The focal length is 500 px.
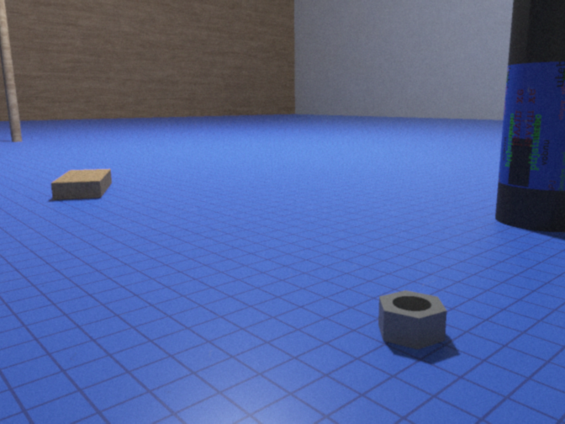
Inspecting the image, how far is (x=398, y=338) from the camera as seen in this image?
24.9cm

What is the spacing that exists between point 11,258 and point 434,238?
0.353m

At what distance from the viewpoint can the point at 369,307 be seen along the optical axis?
0.296 metres

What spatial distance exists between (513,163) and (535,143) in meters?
0.029

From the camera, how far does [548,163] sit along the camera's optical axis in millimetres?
444

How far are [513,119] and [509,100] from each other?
19 millimetres

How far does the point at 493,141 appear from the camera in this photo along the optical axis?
4.833 ft

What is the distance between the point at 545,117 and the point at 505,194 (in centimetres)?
8.3

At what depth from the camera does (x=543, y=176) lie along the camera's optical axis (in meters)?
0.449

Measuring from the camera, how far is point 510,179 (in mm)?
474

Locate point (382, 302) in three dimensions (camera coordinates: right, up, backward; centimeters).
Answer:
(5.3, -4.8, -26.0)

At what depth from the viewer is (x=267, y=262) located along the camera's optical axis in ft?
1.252

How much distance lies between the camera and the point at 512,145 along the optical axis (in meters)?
0.468

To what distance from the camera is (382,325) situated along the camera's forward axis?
25.7 centimetres

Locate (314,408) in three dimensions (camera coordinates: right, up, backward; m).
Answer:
(0.013, -0.079, -0.200)

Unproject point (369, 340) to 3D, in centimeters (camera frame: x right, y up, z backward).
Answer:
(4.5, -6.7, -25.5)
